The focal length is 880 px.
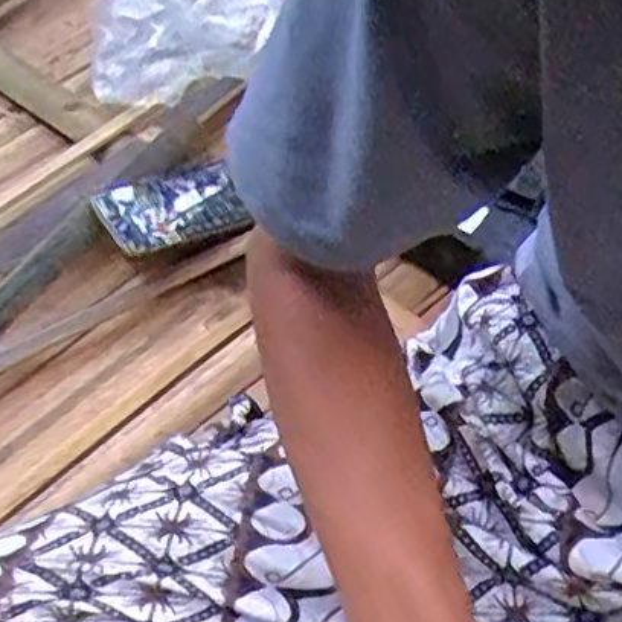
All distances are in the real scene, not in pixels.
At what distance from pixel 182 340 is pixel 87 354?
0.071 m

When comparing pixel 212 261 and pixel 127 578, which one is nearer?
pixel 127 578

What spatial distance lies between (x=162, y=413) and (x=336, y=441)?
287 mm

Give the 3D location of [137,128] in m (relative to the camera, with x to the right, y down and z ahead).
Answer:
(-0.150, -0.158, 0.764)

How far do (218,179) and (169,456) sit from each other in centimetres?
26.7

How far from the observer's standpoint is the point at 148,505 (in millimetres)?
457

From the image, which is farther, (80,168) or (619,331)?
(80,168)

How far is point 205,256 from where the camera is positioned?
2.261 ft

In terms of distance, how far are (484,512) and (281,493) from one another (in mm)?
105

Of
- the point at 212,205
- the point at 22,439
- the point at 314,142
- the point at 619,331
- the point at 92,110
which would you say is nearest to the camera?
the point at 314,142

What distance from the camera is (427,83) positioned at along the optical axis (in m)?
0.275

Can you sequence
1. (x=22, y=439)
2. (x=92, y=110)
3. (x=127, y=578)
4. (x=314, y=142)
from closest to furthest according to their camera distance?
(x=314, y=142)
(x=127, y=578)
(x=22, y=439)
(x=92, y=110)

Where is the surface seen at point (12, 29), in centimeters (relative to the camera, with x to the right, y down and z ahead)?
(-29.0, -27.3, 85.6)

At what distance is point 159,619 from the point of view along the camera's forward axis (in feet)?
1.389

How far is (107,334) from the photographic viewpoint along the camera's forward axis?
0.667 m

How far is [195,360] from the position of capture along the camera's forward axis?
662 mm

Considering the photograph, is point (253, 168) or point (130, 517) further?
point (130, 517)

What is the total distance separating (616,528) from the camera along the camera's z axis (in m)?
0.442

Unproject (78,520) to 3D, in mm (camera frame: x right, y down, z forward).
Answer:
(-120, 108, 454)

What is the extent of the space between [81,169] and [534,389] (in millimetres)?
457

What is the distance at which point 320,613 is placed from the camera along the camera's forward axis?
43.6 centimetres

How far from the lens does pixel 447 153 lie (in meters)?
0.300

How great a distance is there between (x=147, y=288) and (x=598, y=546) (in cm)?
40.0
